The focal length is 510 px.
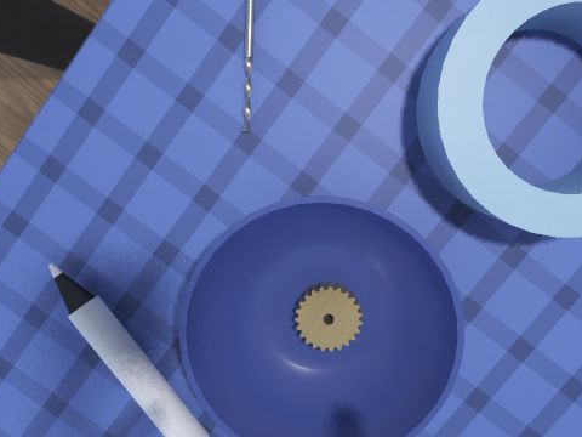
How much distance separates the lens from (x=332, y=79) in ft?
0.829

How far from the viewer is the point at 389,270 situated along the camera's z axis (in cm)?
25.3

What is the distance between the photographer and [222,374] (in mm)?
248

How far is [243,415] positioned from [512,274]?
0.153 m

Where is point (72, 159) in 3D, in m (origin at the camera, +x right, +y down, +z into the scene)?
(-0.112, -0.030, 0.267)

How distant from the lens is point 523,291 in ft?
0.857

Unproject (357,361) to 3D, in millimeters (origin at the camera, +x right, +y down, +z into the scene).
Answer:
(35, 75, 266)

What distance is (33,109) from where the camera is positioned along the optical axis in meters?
0.927

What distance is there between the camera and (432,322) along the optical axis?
240mm

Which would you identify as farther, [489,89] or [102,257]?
[102,257]

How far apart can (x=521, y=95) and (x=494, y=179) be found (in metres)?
0.067

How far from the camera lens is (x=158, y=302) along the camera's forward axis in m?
0.275

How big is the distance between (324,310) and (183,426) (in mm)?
96

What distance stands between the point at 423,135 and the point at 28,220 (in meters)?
0.207

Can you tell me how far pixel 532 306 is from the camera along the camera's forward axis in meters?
0.262
